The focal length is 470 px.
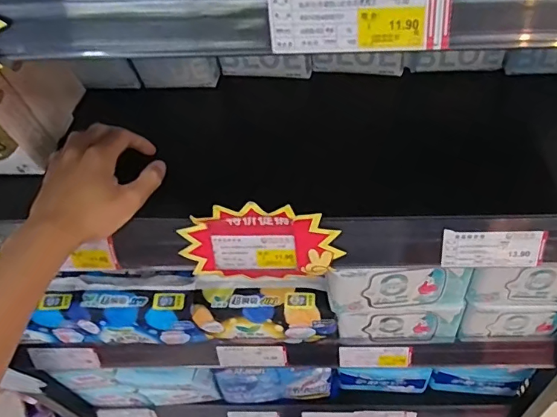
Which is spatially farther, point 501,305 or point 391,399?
point 391,399

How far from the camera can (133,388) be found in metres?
0.830

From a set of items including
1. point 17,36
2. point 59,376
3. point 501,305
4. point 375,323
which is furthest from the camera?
point 59,376

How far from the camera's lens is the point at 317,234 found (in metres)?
0.436

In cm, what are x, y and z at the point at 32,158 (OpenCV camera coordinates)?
(-24.7, -4.9, 53.4)

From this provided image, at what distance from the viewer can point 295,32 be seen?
0.951 feet

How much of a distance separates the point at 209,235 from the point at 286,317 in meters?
0.171

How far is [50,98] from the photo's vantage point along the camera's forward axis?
56.9 centimetres

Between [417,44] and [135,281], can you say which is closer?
[417,44]

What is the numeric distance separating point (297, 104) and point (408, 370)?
1.536 ft

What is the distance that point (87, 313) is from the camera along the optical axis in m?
0.590

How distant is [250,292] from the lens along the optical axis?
582 millimetres

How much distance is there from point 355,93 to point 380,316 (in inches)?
11.94

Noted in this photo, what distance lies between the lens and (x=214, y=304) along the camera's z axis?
577mm

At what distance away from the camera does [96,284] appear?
23.81 inches

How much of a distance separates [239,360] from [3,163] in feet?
1.175

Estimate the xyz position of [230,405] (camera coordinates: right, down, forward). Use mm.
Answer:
(-82, 355, 843)

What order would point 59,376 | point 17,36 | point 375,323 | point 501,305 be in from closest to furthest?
point 17,36, point 501,305, point 375,323, point 59,376

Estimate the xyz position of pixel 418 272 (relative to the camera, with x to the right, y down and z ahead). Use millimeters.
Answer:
(151, 69, 489)

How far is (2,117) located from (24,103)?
40 millimetres

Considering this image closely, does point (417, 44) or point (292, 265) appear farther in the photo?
point (292, 265)

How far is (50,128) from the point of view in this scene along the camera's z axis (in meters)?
0.567

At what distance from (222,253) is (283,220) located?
0.224ft
